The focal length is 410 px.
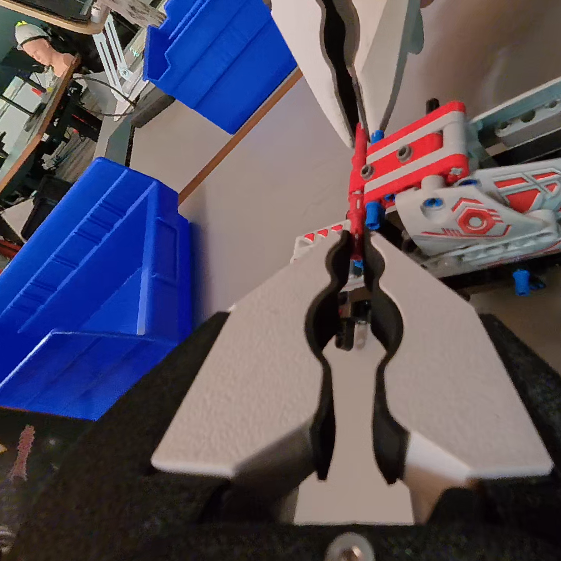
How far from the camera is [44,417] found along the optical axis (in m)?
0.26

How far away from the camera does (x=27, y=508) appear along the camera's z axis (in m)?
0.23

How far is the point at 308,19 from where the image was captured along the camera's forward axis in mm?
156

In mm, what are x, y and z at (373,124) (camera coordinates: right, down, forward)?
(38, -60, 152)

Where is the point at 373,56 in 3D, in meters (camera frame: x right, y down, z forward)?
(0.036, -0.082, 0.144)

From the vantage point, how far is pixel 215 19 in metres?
0.40

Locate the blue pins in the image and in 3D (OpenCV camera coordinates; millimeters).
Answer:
(374,214), at (34, -23, 135)

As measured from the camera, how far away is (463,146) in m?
0.12

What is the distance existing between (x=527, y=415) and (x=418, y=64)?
0.998ft

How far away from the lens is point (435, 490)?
0.213 feet

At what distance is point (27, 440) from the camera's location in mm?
246

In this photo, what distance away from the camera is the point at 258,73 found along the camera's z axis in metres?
0.45
